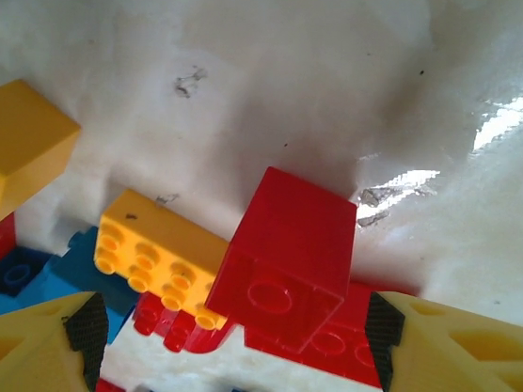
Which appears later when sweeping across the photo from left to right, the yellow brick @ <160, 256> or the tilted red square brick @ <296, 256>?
The tilted red square brick.
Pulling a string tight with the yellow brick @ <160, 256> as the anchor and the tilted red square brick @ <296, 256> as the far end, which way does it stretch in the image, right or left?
Right.
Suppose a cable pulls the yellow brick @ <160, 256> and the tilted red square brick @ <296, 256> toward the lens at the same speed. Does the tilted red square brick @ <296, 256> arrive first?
Yes.
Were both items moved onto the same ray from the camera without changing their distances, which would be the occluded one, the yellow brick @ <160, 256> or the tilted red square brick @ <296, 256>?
The yellow brick.
